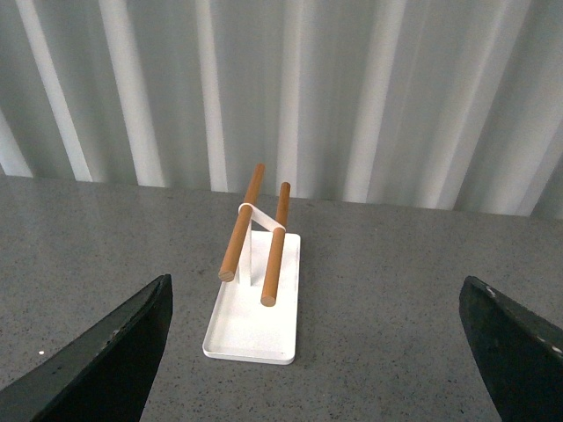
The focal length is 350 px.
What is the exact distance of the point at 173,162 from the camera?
0.727 metres

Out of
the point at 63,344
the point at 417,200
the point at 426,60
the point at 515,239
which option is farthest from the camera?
the point at 417,200

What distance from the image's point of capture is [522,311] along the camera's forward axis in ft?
0.270

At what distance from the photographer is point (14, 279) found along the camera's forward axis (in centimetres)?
48.9

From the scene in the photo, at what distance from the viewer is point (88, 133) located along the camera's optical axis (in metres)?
0.689

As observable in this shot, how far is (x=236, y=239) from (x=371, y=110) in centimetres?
38.8

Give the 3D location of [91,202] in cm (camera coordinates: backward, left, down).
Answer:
(-67.7, 36.7, -2.6)

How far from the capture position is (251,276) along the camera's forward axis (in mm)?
510

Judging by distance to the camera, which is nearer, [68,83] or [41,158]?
[68,83]

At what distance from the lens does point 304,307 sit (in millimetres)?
469

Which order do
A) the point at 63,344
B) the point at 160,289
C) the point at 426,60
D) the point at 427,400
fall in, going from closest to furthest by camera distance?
the point at 160,289 < the point at 427,400 < the point at 63,344 < the point at 426,60

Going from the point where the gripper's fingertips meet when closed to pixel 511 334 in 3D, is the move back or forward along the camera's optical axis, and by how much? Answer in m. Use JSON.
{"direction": "back", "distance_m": 0.022}

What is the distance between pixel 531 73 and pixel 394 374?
0.552m

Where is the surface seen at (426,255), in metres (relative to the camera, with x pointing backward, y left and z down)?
(-0.581, -0.241, 0.065)

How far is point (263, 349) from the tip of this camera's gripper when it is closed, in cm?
33.2

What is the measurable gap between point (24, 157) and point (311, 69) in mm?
620

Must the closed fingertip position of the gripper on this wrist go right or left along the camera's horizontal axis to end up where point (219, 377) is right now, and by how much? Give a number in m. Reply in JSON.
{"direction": "left", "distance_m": 0.075}

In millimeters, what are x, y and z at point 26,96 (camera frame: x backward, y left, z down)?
(-673, 492, -232)

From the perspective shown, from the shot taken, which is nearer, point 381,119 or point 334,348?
point 334,348

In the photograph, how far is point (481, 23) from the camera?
1.781ft

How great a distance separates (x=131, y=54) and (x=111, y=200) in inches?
10.84

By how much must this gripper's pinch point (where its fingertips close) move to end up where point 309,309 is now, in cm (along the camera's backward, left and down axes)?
(-36.3, -2.8, 10.3)

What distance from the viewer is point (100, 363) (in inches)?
2.60

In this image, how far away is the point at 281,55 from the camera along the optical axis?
59.5 centimetres

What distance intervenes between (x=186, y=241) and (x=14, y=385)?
53.4cm

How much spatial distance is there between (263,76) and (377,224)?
1.120 ft

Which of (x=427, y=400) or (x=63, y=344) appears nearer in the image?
(x=427, y=400)
